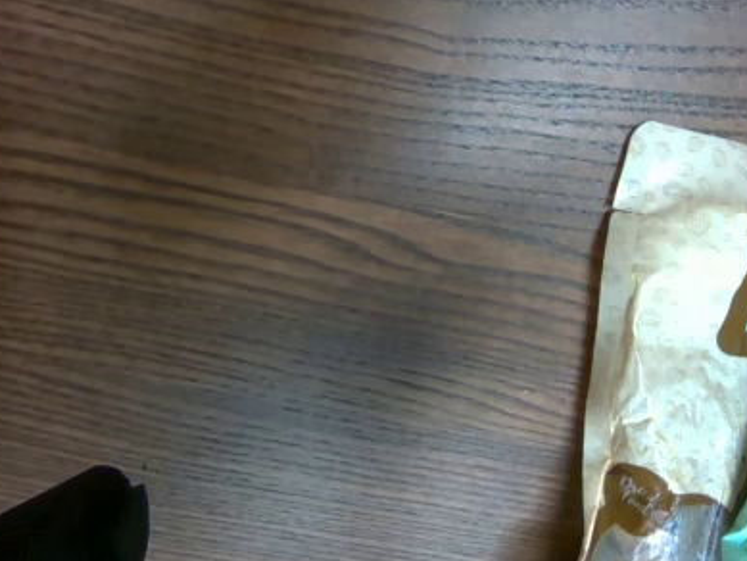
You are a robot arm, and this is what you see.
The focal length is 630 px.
Q1. If the camera rolled a half turn around its lens axis, which side of the image would the tan snack bag seen at [728, 214] be on, left or right?
A1. left

Q2. If only the left half of the picture were kept, would the part of the tan snack bag seen at [728, 214] be cropped out?
A2. yes

